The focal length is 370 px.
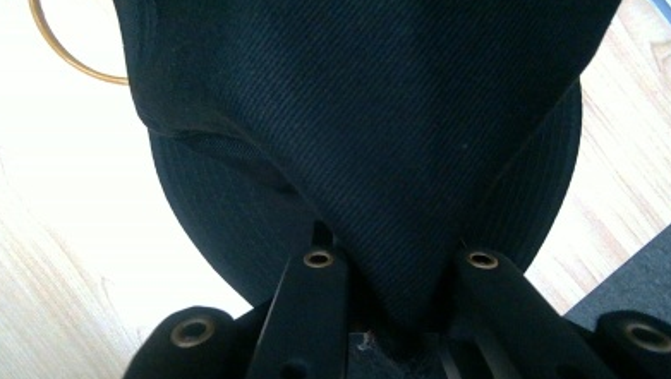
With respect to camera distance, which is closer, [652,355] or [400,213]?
[652,355]

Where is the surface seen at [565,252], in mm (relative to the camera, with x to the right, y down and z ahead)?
(181, 50, 290)

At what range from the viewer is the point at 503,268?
0.07m

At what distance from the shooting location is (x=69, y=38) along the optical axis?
0.952 ft

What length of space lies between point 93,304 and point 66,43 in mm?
203

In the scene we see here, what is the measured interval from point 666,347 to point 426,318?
0.133 ft

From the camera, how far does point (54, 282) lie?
0.28 metres

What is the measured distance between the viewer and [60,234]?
285 millimetres

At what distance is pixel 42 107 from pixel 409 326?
332mm

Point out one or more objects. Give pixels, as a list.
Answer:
- hat (364,108)

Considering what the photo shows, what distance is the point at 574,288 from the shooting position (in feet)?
0.95

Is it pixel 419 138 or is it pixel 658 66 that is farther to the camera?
pixel 658 66

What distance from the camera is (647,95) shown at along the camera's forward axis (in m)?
0.30

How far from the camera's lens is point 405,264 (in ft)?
0.26

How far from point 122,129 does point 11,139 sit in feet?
0.28

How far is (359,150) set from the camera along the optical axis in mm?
78

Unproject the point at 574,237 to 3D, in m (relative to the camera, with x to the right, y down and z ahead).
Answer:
(0.189, 0.038, 0.291)

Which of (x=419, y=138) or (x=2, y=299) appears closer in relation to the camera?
(x=419, y=138)
